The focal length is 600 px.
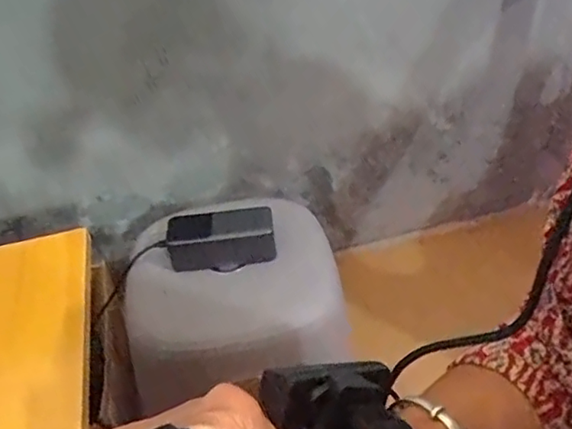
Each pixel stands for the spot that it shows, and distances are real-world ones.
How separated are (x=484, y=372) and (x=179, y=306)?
0.430m

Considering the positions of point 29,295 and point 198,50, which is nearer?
point 29,295

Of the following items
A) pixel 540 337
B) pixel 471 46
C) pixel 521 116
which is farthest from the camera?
pixel 521 116

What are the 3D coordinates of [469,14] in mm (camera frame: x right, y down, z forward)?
(293, -320, 954)

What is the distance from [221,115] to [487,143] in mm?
493

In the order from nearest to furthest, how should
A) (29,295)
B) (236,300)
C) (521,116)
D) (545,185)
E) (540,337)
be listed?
1. (540,337)
2. (29,295)
3. (236,300)
4. (521,116)
5. (545,185)

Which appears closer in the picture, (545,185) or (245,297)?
(245,297)

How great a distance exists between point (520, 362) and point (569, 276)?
0.057m

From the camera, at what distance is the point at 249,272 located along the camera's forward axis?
73.2 cm

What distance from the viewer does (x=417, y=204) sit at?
1.153 metres

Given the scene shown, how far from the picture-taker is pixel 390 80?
0.976 metres

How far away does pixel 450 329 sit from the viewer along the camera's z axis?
48.95 inches

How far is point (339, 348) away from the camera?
2.363ft

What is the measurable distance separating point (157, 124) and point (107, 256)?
0.302m

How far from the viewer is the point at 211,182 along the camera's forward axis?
3.496 ft

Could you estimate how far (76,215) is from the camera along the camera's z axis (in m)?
1.036

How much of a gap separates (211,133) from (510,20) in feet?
1.710

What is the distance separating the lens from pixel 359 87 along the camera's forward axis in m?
0.968

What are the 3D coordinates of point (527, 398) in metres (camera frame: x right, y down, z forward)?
(0.135, 0.103, 0.334)

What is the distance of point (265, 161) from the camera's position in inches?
40.79

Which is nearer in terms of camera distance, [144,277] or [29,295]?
[29,295]

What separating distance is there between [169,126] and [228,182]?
19.1 centimetres

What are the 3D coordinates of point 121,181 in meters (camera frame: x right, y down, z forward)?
(-0.267, -0.054, 0.967)
